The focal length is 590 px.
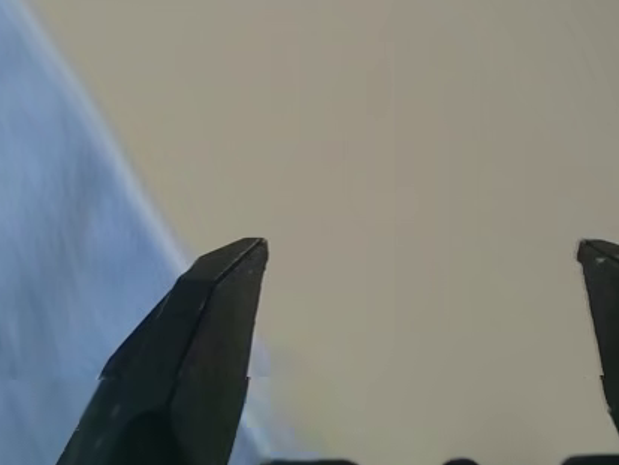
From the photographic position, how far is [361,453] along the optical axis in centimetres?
21.3

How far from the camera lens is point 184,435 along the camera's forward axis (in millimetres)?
82

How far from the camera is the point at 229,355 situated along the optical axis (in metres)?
0.106

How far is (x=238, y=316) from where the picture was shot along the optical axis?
0.112 m

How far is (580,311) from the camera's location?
294 mm

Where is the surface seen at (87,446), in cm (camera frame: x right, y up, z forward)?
(-2.6, -2.5, 7.2)

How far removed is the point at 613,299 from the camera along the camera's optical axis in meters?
0.103

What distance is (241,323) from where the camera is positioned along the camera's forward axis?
11.4cm

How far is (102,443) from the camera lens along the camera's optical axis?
72 millimetres

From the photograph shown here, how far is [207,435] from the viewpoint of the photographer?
0.092 m

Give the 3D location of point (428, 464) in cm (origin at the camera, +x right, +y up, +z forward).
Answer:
(4.5, -8.6, 21.9)
